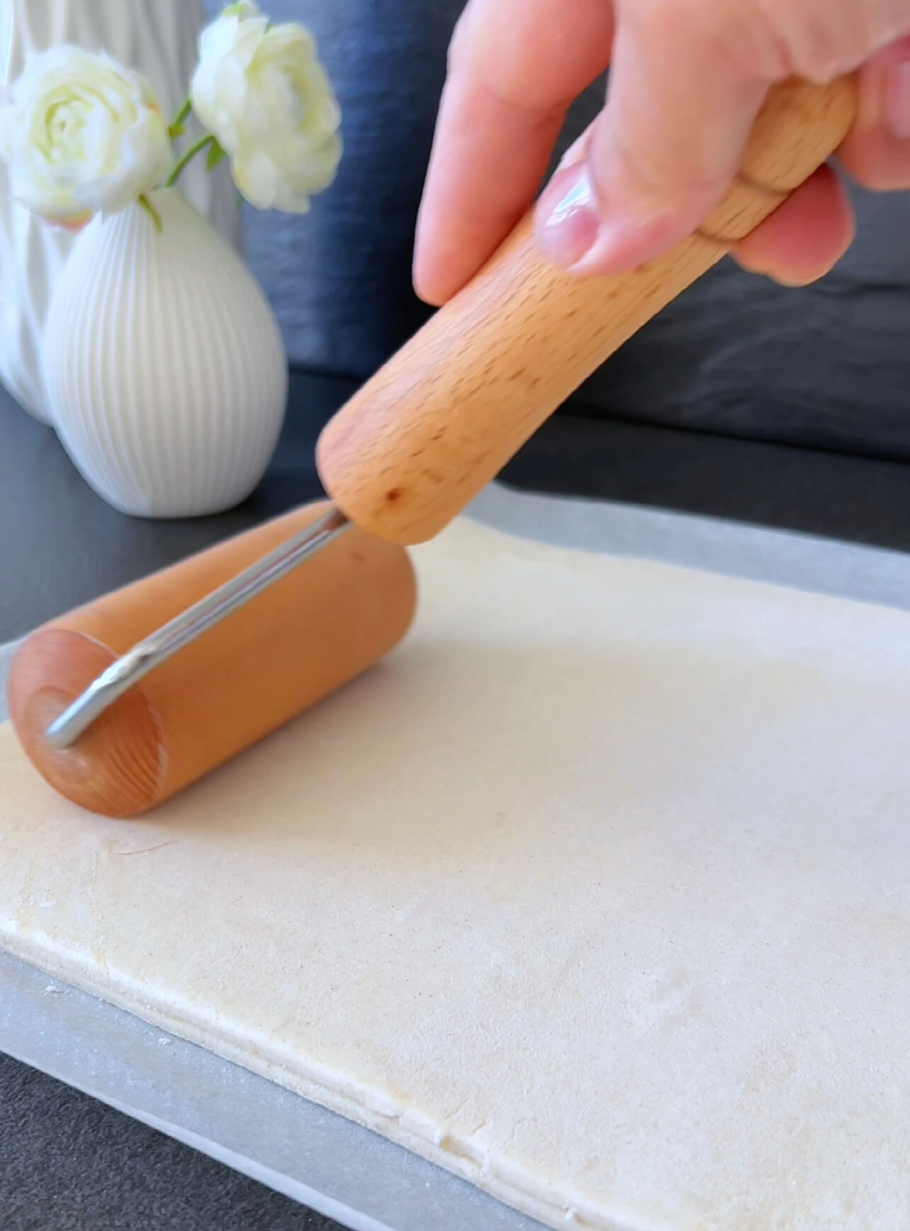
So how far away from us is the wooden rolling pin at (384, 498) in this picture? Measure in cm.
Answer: 26.2
